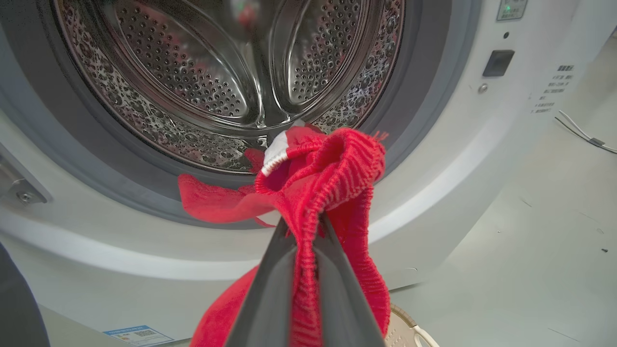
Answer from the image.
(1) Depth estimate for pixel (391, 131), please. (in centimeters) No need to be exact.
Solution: 23 centimeters
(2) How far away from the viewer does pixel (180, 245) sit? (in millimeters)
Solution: 264 millimeters
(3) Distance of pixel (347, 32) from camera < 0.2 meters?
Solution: no
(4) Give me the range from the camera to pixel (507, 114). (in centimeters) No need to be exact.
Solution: 22 centimeters
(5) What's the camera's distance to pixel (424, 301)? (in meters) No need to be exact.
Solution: 0.56 meters
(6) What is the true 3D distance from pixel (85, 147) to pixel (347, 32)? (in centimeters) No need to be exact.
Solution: 46 centimeters
